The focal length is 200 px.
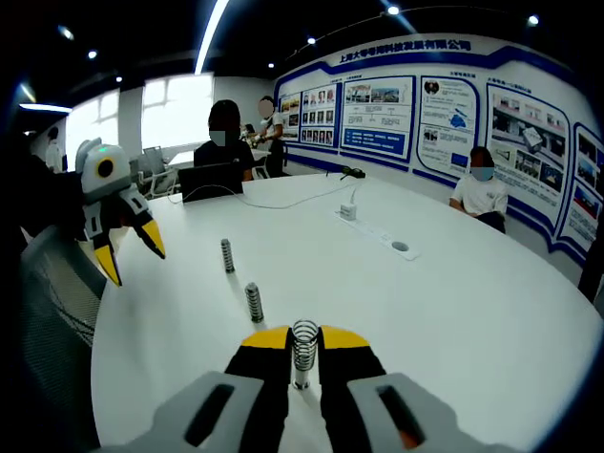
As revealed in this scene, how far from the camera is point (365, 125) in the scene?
229.9cm

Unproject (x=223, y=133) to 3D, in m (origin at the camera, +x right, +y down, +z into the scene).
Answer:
(-0.431, -0.515, 0.965)

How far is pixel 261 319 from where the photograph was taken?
22.6 cm

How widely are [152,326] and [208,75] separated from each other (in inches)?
198.77

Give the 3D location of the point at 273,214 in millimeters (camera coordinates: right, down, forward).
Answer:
(-76, -32, 530)

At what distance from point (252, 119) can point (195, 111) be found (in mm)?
1402

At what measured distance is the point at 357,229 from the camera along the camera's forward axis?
1.533ft

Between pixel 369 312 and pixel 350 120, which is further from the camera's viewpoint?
pixel 350 120

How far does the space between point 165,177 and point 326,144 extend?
2448 millimetres

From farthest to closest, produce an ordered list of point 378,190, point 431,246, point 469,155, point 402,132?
point 402,132 → point 469,155 → point 378,190 → point 431,246

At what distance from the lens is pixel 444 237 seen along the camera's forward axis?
0.45 m

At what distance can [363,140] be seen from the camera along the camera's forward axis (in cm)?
241.1

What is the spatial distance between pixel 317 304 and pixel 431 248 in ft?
1.07

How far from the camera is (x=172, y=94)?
296.8 cm

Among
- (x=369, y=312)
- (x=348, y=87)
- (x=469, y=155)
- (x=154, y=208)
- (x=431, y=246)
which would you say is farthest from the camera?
(x=348, y=87)

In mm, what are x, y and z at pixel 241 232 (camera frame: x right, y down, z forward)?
(-133, 13, 431)

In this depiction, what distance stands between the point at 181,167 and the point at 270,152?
104.5 centimetres

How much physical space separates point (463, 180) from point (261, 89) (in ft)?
15.35

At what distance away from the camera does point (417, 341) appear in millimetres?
190

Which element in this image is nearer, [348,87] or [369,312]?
[369,312]

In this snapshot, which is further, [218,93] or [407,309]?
[218,93]

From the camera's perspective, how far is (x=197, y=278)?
0.29 m

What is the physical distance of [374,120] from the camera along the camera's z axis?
2.16 metres
